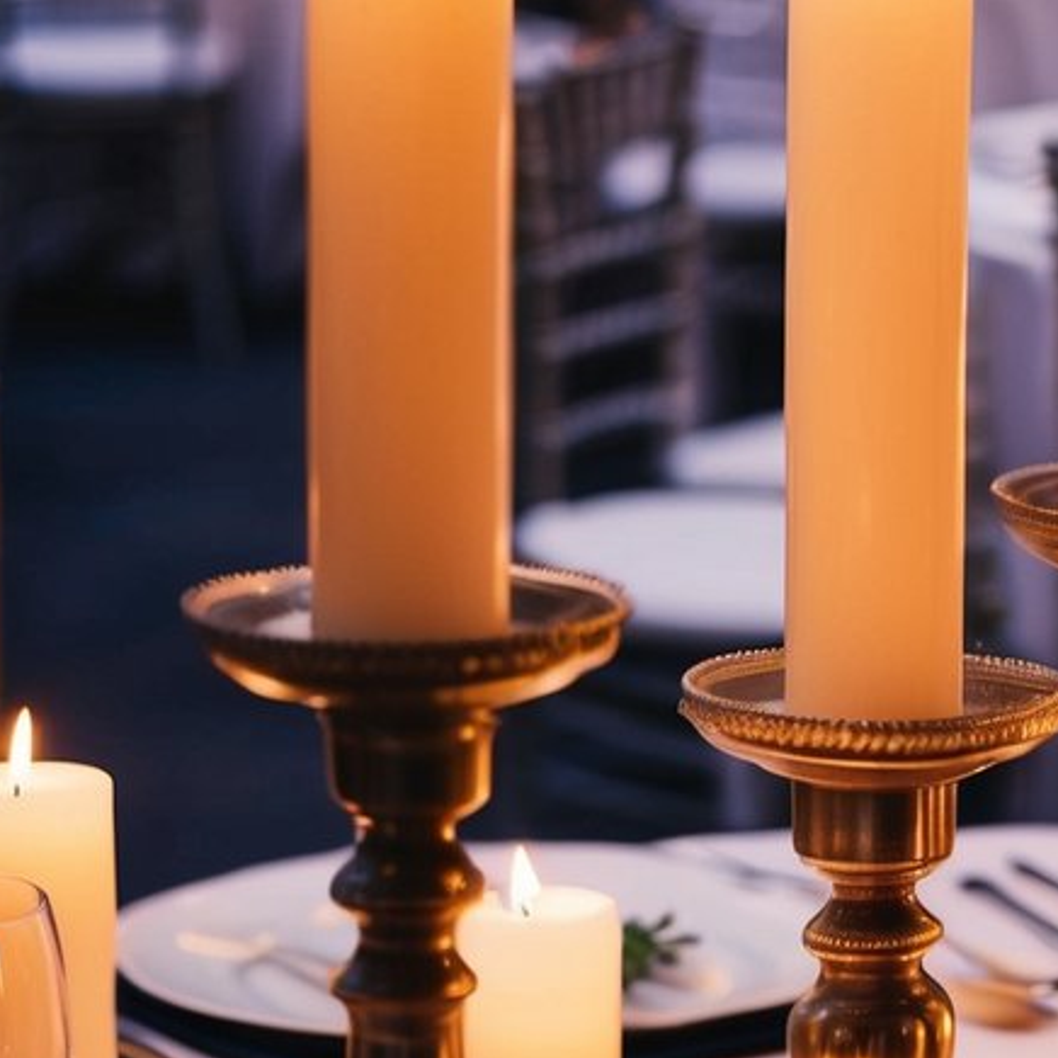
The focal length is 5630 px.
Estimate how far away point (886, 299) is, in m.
1.438
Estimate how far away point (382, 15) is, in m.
1.317
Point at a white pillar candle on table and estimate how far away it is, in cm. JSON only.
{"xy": [411, 171], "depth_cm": 132.2}
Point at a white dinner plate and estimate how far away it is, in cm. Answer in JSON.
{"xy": [304, 935], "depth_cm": 195.3}
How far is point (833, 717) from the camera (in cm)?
144.7
